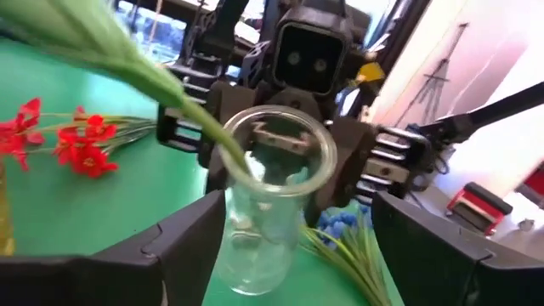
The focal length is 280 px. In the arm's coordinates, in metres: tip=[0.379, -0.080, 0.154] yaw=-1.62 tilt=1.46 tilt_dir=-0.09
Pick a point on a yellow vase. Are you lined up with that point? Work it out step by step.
Yellow vase: pixel (6, 226)
Spot straight below the gripper: (300, 203)
Offset right in the image ≈ -0.164 m
Offset up in the image ≈ 0.060 m, after correcting for the viewing angle (in raw pixels, the point is below the landing spot)
Image right, in the arm's axes = (cos(yaw), sin(yaw)) = (cos(-1.62), sin(-1.62)) = (-0.049, -0.999)
Image up, in the arm's axes = (-sin(yaw), cos(yaw)) = (0.999, -0.049)
Move = offset right × image right + offset up × image up = -0.164 × (-0.049, -0.999) + 0.060 × (0.999, -0.049) = (0.068, 0.161) m
Target = tip + move = (0.379, -0.080) + (0.068, 0.161) = (0.447, 0.081) m
Distance to move = √(0.068² + 0.161²) = 0.175 m
Lined up (within 0.02 m)? 0.175 ≥ 0.02, so no
